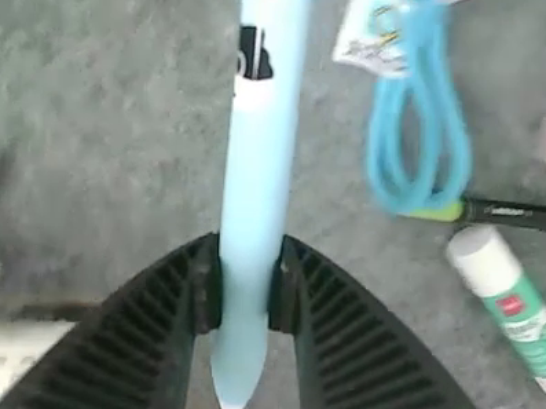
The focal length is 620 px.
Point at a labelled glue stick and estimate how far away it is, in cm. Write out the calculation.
Position in the image: (477, 252)
Opposite edges: (499, 325), (540, 297)
Span in pixels = sqrt((540 - 499)^2 + (325 - 297)^2) = 50 px
True span: about 1.9 cm
Depth = focal length * true span / span in pixels = 620 * 1.9 / 50 = 23.6 cm
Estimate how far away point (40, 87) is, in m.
0.219
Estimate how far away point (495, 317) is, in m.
0.250
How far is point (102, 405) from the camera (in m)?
0.085
